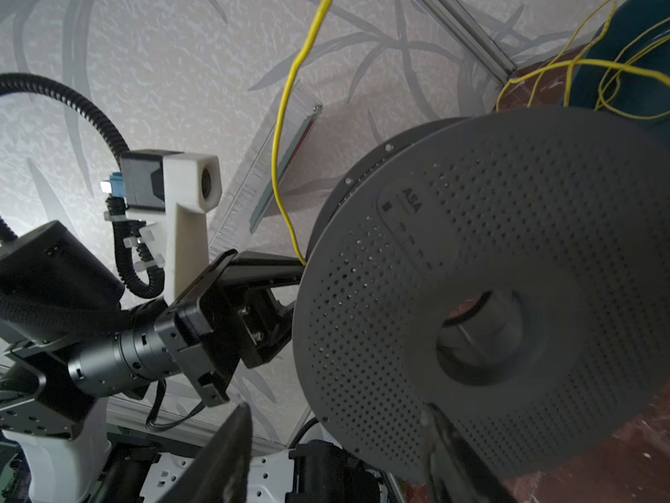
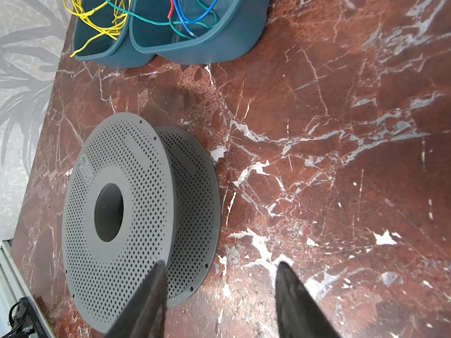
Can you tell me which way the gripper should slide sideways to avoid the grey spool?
right
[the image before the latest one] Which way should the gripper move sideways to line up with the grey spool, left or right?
right
